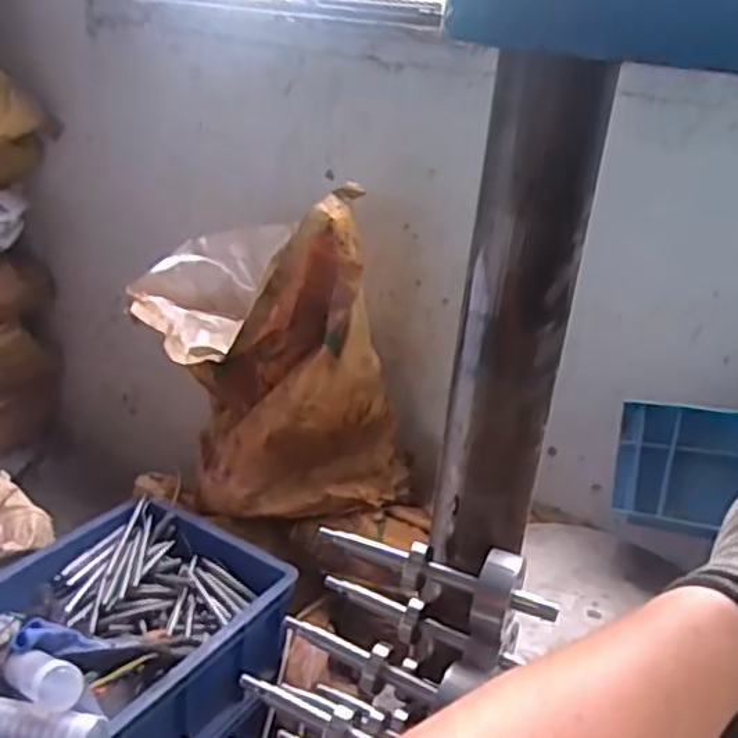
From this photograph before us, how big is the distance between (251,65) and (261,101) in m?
0.063

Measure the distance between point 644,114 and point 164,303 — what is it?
70.8 cm

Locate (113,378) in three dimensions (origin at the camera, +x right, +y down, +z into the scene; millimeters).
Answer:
(-541, 19, 1663)

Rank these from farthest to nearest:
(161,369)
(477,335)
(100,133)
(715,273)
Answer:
(161,369)
(100,133)
(715,273)
(477,335)

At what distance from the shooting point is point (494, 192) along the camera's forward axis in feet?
1.445

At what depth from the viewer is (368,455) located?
121.0cm

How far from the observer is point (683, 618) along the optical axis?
32.7 centimetres

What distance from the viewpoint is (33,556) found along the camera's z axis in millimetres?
1027

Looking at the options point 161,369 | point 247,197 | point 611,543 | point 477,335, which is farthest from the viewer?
point 161,369

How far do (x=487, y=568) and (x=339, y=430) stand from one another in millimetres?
714

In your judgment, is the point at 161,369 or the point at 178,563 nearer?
the point at 178,563

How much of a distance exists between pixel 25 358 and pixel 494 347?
143.9cm

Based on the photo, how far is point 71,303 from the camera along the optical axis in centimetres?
166.5

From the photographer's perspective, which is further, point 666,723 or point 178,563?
point 178,563

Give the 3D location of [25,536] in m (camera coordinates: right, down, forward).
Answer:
(-0.455, 0.222, 1.043)

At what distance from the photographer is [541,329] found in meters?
0.456

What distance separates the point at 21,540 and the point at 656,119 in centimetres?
96.5

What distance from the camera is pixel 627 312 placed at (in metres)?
1.056

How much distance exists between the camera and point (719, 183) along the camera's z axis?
95.1cm

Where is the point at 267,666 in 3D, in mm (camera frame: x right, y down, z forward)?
(-132, 384, 1015)

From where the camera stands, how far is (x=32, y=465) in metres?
1.717

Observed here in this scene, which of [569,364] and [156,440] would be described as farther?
[156,440]

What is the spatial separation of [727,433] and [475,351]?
392 millimetres
